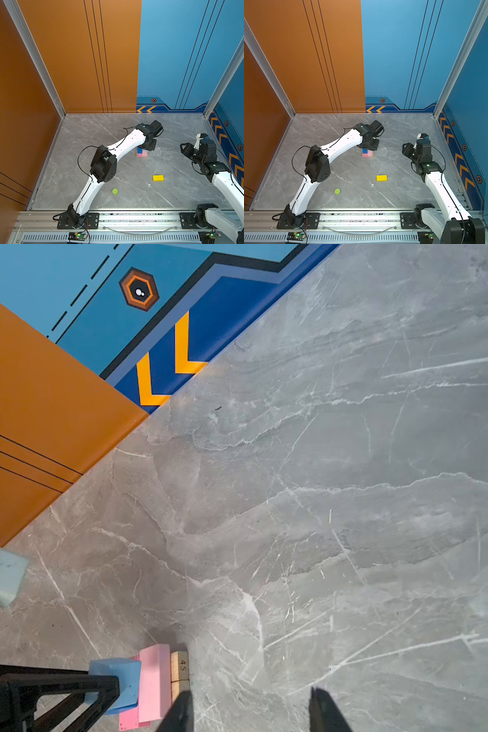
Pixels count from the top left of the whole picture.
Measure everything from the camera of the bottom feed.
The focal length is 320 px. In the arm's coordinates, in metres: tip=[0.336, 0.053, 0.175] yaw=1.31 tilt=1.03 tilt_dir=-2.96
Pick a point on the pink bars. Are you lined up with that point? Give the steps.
Pink bars: at (154, 681)
Going straight down, the gripper lands at: (390, 687)
Error right in the image ≈ -0.204 m
Error up in the image ≈ 0.005 m
Image right, in the arm's axes = (cos(yaw), sin(yaw)) = (cos(1.31), sin(1.31)) = (0.258, 0.966)
Image up, in the arm's axes = (-sin(yaw), cos(yaw)) = (-0.966, 0.258)
Move = error right * image right + error up * image up = -0.204 * (0.258, 0.966) + 0.005 * (-0.966, 0.258) = (-0.057, -0.196) m
New position = tip + move = (0.336, 0.053) + (-0.057, -0.196) = (0.279, -0.143) m
Length of the move = sqrt((-0.057)^2 + (-0.196)^2) = 0.204 m
Lined up (within 0.02 m)? 0.204 >= 0.02, so no
